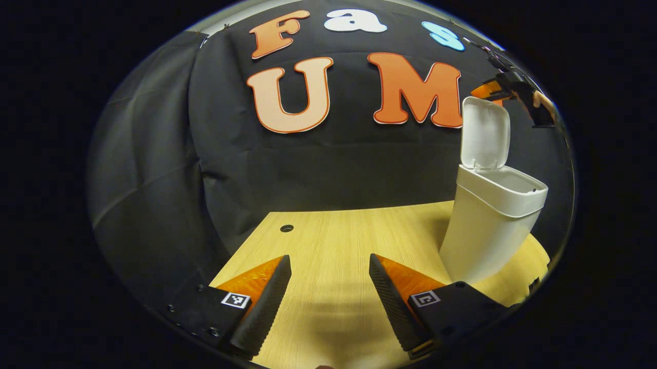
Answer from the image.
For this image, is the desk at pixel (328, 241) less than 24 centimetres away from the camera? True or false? False.
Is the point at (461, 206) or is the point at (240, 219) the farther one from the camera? The point at (240, 219).
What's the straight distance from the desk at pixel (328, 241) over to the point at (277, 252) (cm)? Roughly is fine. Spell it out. Sixteen centimetres.
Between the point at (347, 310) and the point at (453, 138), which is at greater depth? The point at (453, 138).
